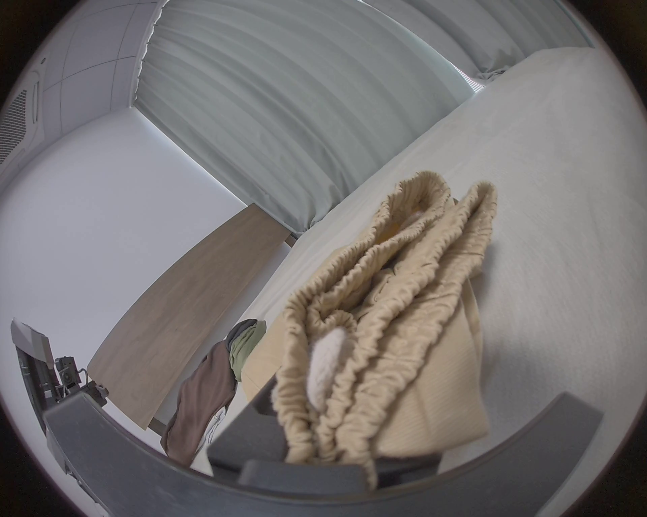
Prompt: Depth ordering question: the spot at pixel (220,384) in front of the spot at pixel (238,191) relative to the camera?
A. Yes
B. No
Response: A

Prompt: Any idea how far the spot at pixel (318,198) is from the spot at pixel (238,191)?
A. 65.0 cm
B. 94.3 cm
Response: A

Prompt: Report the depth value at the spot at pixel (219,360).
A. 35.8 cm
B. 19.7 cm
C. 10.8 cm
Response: A

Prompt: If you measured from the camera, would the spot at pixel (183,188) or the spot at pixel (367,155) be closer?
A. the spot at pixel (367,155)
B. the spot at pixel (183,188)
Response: A

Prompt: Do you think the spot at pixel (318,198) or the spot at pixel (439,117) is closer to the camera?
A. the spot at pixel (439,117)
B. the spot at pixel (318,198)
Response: A

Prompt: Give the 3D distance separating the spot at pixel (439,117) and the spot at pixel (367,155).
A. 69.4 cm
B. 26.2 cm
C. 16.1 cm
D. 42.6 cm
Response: D

